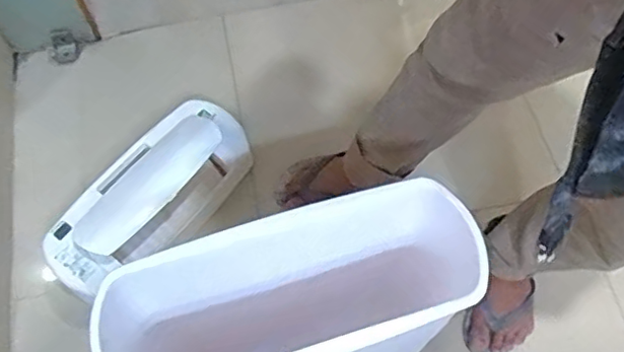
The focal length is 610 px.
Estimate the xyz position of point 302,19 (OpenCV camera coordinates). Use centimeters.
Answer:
(-2.1, -35.7, 138.4)

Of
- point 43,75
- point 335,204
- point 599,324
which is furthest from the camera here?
point 43,75

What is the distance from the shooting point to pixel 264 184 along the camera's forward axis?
1152 millimetres

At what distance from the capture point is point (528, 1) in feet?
2.037

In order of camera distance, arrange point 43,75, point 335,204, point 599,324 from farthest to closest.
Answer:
point 43,75, point 599,324, point 335,204

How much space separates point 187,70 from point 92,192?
1.359 feet

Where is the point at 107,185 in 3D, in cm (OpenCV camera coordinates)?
(-36.2, 1.6, 106.3)

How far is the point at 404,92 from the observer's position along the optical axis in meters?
0.881

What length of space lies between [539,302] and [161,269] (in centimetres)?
66.8

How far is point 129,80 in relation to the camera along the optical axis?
4.263 feet

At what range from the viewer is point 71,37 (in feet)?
4.224

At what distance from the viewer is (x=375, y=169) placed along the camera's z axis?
1056 millimetres

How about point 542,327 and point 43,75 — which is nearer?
point 542,327

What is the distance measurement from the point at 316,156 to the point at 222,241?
1.694 feet

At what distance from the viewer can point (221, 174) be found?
1123 mm

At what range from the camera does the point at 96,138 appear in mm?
1275

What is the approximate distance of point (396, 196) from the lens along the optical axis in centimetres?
70.4

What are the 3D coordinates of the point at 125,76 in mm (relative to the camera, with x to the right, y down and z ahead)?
(-402, -214, 1298)

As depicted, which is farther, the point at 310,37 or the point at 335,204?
the point at 310,37

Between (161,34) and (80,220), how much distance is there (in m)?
0.488

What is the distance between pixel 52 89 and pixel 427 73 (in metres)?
0.808

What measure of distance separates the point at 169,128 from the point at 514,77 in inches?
24.84

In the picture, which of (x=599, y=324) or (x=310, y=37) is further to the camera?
(x=310, y=37)
